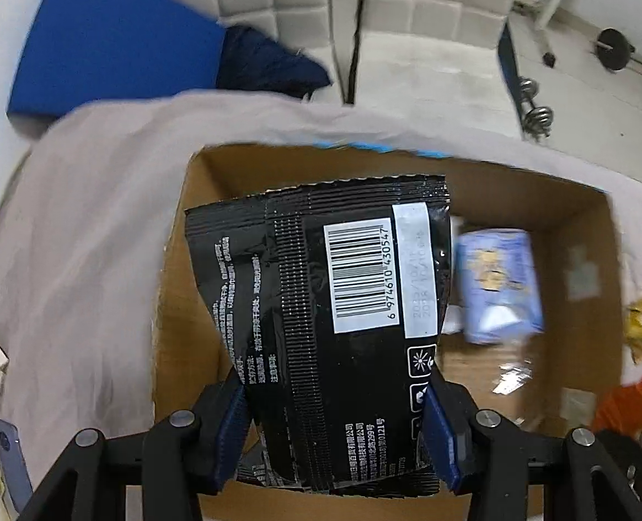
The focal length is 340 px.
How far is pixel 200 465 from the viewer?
2.54 inches

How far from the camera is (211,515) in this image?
0.519 feet

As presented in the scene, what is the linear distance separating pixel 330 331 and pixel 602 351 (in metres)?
0.252

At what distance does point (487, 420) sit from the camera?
7.2cm

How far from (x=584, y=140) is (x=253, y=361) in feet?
5.635

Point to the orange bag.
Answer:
(639, 402)

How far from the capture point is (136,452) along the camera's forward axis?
0.216 feet

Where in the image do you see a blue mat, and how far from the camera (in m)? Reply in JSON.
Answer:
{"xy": [109, 34], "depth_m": 0.372}

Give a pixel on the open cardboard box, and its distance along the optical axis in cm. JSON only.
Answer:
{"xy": [600, 243], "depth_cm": 21.0}

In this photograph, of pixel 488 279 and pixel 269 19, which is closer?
pixel 488 279

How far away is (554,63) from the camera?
1.248m

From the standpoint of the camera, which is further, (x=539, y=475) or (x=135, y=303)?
(x=135, y=303)

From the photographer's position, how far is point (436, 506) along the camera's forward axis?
0.599 feet

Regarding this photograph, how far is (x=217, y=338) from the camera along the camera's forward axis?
0.276m

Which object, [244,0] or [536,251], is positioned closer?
[536,251]

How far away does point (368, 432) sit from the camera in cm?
9.3

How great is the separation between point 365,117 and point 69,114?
0.370m

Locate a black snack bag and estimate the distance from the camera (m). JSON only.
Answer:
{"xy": [330, 308], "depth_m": 0.092}

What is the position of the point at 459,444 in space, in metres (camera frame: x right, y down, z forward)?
(0.033, 0.045, 0.068)

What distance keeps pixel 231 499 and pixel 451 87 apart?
0.869 metres

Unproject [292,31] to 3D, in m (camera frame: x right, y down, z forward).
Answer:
(-0.074, -0.557, 0.684)
